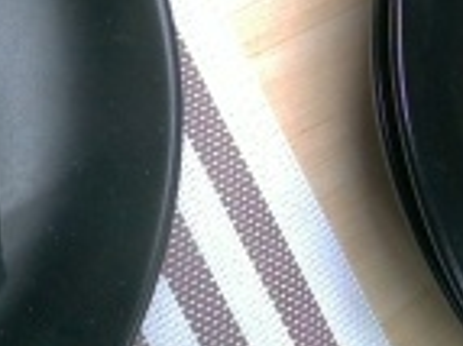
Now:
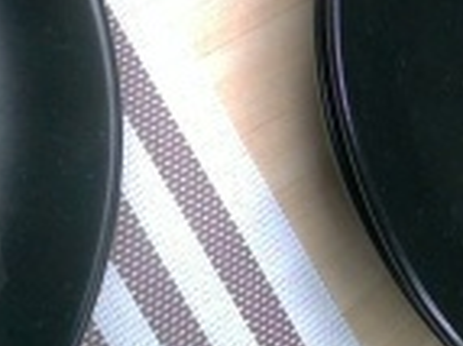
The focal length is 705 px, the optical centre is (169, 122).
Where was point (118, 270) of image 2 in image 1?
[163, 269]
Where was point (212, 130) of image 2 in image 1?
[259, 132]
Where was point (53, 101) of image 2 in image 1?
[111, 94]
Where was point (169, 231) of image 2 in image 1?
[214, 232]
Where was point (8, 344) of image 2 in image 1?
[58, 340]
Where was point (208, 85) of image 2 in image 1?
[258, 86]
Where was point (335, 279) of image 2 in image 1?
[375, 289]
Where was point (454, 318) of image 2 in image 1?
out of view
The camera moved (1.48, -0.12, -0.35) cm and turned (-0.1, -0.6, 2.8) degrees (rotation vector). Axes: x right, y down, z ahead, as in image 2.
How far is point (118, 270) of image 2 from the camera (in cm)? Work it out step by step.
Match in image 1: (163, 269)
Lens distortion: small
Without the rotation = (163, 269) rotated by (0.1, 0.6, -2.8) degrees = (178, 268)
Shift in x = 178 − 118 = 60 px
Pixels from centre = 178 − 169 = 9 px
Depth = (focal length × move right − pixels from centre × move ahead) / shift = (705 × 1.48 − 9 × (-0.35)) / 60 = (1043.4 − (-3.15)) / 60 = 1046.55 / 60 = 17.4 cm
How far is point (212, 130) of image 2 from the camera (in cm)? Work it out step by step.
Match in image 1: (259, 132)
Lens distortion: small
Without the rotation = (259, 132) rotated by (0.1, 0.6, -2.8) degrees = (267, 126)
Shift in x = 267 − 212 = 55 px
Pixels from centre = 267 − 169 = 98 px
Depth = (focal length × move right − pixels from centre × move ahead) / shift = (705 × 1.48 − 98 × (-0.35)) / 55 = (1043.4 − (-34.3)) / 55 = 1077.7 / 55 = 19.6 cm
